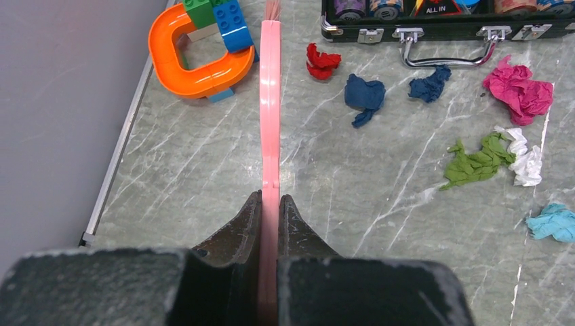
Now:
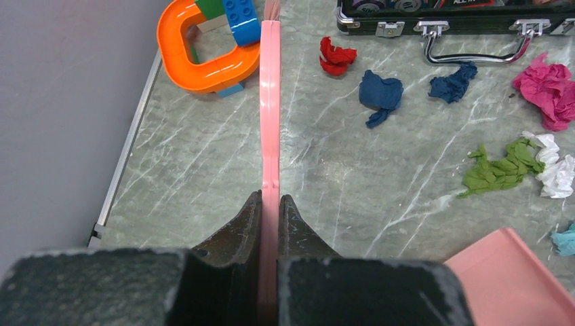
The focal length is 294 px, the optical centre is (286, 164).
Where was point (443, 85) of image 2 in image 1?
[422, 86]
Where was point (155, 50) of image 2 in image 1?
[145, 58]
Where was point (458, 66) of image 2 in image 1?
[433, 69]
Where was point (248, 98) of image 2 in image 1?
[238, 103]
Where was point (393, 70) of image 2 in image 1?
[375, 74]
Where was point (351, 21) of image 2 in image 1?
[335, 28]
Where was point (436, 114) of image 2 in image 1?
[416, 113]
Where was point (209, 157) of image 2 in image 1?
[202, 160]
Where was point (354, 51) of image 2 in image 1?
[338, 56]
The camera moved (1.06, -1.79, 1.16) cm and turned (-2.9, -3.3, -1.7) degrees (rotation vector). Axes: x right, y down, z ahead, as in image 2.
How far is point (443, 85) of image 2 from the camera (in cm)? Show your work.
In image 1: (422, 86)
Lens distortion: small
Corrected for the turn = (422, 86) rotated by (2.9, 3.3, 1.7) degrees = (448, 72)
Parallax in y = 72 - 85 = -13 px
Pixels from centre = 72 - 164 = -92 px
Depth = (focal length * move down - pixels from centre * move ahead) / parallax = (294 * (-1.79) - (-92) * 1.16) / (-13) = (-526.26 - (-106.72)) / (-13) = -419.54 / (-13) = 32.3 cm
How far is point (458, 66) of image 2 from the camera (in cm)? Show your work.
In image 1: (433, 69)
Lens distortion: small
Corrected for the turn = (433, 69) rotated by (2.9, 3.3, 1.7) degrees = (461, 54)
Parallax in y = 54 - 66 = -12 px
Pixels from centre = 54 - 164 = -110 px
Depth = (focal length * move down - pixels from centre * move ahead) / parallax = (294 * (-1.79) - (-110) * 1.16) / (-12) = (-526.26 - (-127.6)) / (-12) = -398.66 / (-12) = 33.2 cm
